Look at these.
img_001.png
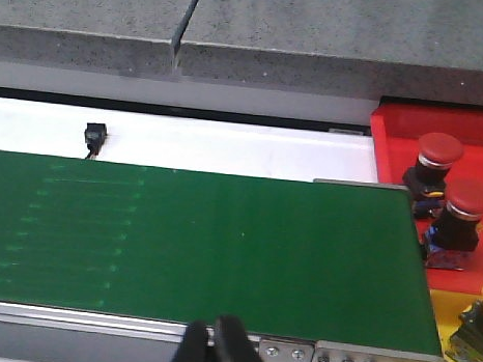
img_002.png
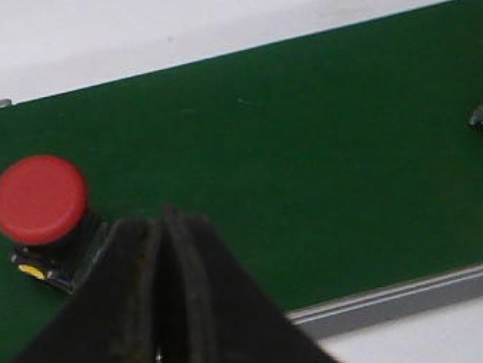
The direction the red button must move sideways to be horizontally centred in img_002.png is right.
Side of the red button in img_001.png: right.
